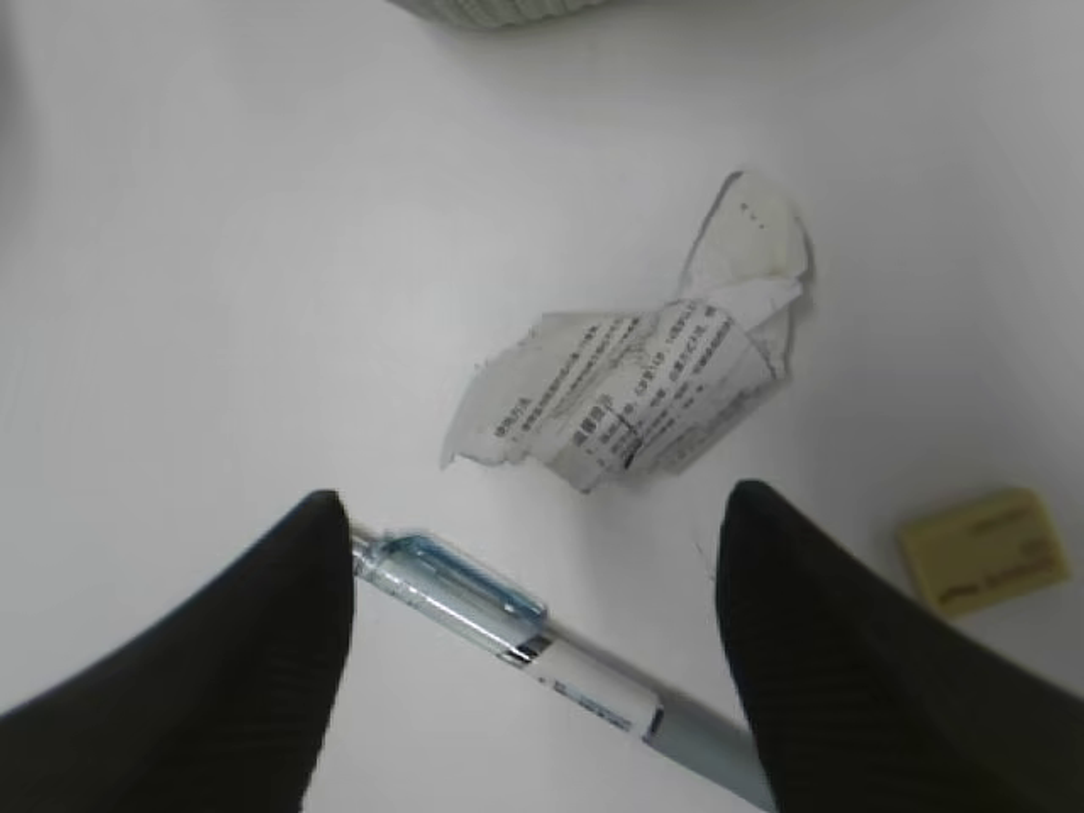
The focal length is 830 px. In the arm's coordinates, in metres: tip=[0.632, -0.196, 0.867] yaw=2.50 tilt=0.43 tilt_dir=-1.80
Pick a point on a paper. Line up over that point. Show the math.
Paper: at (636, 390)
Spot straight below the gripper: (574, 492)
Offset right in the picture ≈ 0.012 m
Offset up in the picture ≈ 0.020 m
Picture right, in the arm's axes = (cos(yaw), sin(yaw)) = (cos(2.50), sin(2.50)) = (-0.801, 0.598)
Picture up, in the arm's axes = (-sin(yaw), cos(yaw)) = (-0.598, -0.801)
Move = offset right * picture right + offset up * picture up = 0.012 * (-0.801, 0.598) + 0.020 * (-0.598, -0.801) = (-0.022, -0.009) m
New position = tip + move = (0.632, -0.196) + (-0.022, -0.009) = (0.610, -0.205) m
Length of the move = sqrt((-0.022)^2 + (-0.009)^2) = 0.024 m
Lined up already (within 0.02 m)? 0.024 >= 0.02, so no
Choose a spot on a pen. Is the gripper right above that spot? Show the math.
Pen: at (510, 636)
Spot straight below the gripper: (574, 492)
Offset right in the picture ≈ -0.020 m
Offset up in the picture ≈ -0.041 m
Picture right, in the arm's axes = (cos(yaw), sin(yaw)) = (cos(2.50), sin(2.50)) = (-0.801, 0.598)
Picture up, in the arm's axes = (-sin(yaw), cos(yaw)) = (-0.598, -0.801)
Move = offset right * picture right + offset up * picture up = -0.020 * (-0.801, 0.598) + (-0.041) * (-0.598, -0.801) = (0.041, 0.021) m
New position = tip + move = (0.632, -0.196) + (0.041, 0.021) = (0.673, -0.175) m
Length of the move = sqrt(0.041^2 + 0.021^2) = 0.046 m
Lined up (within 0.02 m)? 0.046 >= 0.02, so no
